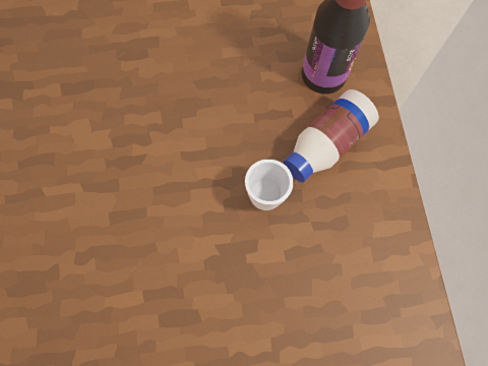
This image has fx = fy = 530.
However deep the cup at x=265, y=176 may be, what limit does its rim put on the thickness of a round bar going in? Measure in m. 0.04 m
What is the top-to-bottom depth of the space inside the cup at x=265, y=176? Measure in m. 0.04 m
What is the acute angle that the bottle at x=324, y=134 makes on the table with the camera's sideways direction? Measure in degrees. 45°
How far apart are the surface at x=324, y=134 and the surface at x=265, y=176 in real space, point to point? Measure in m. 0.07 m
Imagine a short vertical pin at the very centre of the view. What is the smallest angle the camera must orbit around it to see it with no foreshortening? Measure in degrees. 71°
